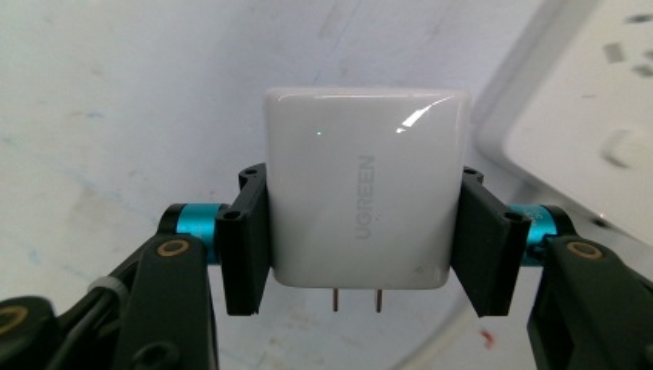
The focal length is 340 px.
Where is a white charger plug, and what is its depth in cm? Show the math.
Pixel: (365, 144)
Edge pixels: (368, 90), (368, 287)
Size in pixels = 287 - 90 = 197 px
True size ≈ 5.0 cm
Depth = focal length × true size / size in pixels = 340 × 5.0 / 197 = 8.6 cm
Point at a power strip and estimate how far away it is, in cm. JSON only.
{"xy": [565, 130], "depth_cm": 13.0}
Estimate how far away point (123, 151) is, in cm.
17.3
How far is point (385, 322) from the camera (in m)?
0.18
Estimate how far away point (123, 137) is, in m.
0.17
